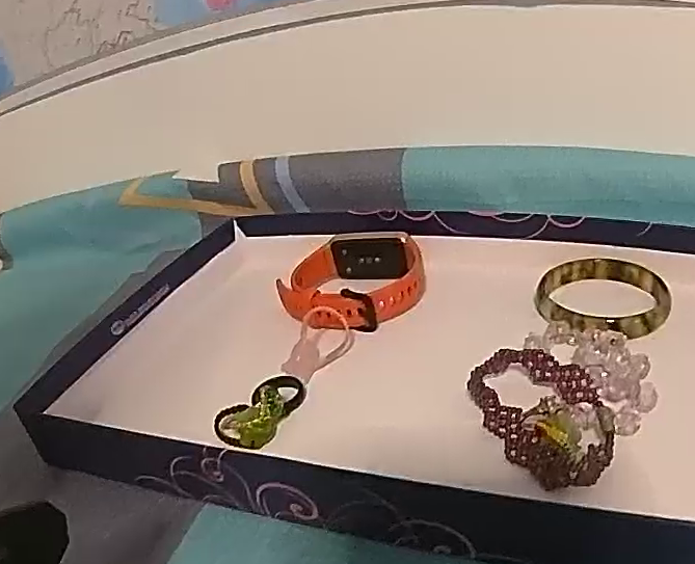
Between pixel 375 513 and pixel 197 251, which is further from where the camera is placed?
pixel 197 251

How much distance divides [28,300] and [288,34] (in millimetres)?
270

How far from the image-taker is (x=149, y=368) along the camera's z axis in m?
0.30

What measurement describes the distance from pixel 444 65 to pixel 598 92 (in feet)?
0.31

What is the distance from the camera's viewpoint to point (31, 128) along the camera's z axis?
1.789 feet

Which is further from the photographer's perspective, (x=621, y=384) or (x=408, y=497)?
(x=621, y=384)

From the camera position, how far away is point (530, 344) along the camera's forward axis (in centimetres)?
25.0

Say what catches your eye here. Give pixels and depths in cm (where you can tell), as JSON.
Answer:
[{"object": "white floor", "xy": [403, 423], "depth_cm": 23.1}, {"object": "pale pink ring", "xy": [316, 347]}, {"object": "orange watch", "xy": [355, 279]}, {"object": "clear bead bracelet", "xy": [611, 373]}, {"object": "purple bead bracelet", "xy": [533, 418]}, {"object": "green ornament", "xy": [257, 414], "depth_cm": 23.8}]

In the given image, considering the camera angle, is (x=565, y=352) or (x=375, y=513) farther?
(x=565, y=352)

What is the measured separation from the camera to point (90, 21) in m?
0.47

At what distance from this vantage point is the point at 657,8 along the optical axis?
12.31 inches

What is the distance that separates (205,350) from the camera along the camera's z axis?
309 millimetres

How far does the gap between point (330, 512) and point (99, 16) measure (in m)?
0.45

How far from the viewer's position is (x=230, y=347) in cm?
30.7

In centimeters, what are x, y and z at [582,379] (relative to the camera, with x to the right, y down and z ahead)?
(8.2, 3.2, 21.1)

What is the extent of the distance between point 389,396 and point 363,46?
251 millimetres

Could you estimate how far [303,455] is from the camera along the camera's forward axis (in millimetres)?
226

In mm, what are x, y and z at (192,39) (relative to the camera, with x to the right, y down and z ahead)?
(-116, -184, 443)
